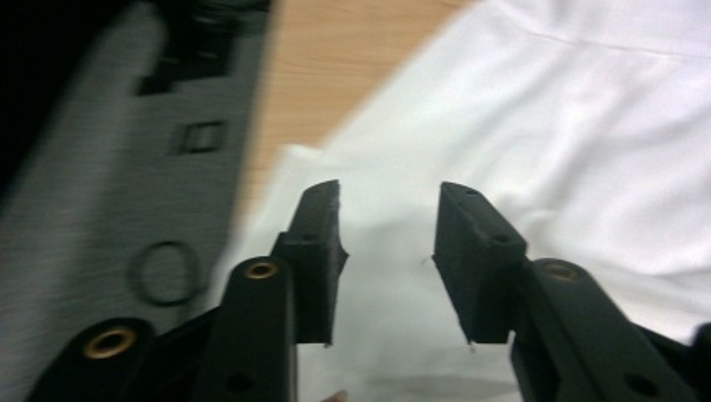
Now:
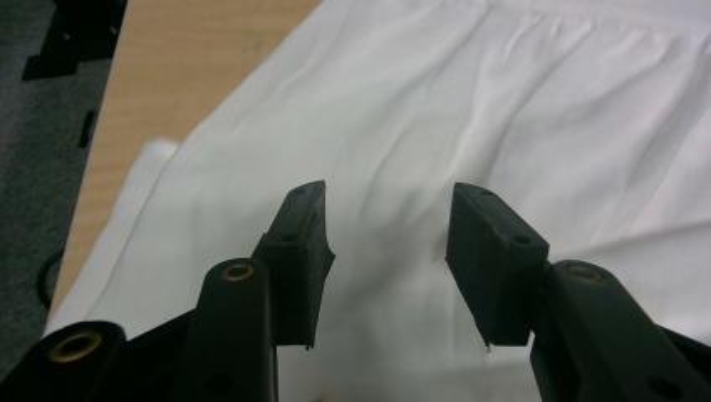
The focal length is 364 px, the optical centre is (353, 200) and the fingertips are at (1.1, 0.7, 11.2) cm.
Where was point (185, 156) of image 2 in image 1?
[321, 160]
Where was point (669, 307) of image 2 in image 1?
out of view
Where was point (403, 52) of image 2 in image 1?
[497, 79]
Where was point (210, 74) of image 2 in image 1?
[340, 94]
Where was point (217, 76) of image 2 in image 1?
[346, 96]
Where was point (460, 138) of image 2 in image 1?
[545, 155]
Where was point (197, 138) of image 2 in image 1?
[333, 146]
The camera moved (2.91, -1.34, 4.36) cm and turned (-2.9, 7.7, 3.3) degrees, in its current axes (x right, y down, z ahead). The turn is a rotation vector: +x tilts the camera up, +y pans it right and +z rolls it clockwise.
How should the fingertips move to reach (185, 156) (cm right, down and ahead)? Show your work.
Match in image 1: (321, 160)
Lens distortion: small
Without the rotation = (321, 160) rotated by (2.9, -7.7, -3.3) degrees = (268, 144)
Shift in x = 268 - 185 = 83 px
Pixels from centre = 268 - 353 = -85 px
Depth = (focal length × move right - pixels from centre × move ahead) / shift = (364 × 2.91 - (-85) × 4.36) / 83 = (1059.24 - (-370.6)) / 83 = 1429.84 / 83 = 17.2 cm
Right of the camera = (x - centre x) × depth / focal length = (185 - 353) × 17.2 / 364 = -7.9 cm
Down from the camera = (y - centre y) × depth / focal length = (156 - 200) × 17.2 / 364 = -2.1 cm
From the fingertips = (right, down, depth) - fingertips = (-7.9, -2.1, 17.2) - (1.1, 0.7, 11.2) = (-9.0, -2.8, 6.0) cm
Between the fingers? no
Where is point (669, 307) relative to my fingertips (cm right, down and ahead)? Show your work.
Match in image 1: out of view, so can't triangulate
Depth by eye ≈ 14.7 cm
Right of the camera ≈ 12.9 cm
Down from the camera ≈ 4.4 cm
From the fingertips = (right, down, depth) - fingertips = (12.9, 4.4, 14.7) - (1.1, 0.7, 11.2) = (11.8, 3.7, 3.5) cm
Between the fingers? no
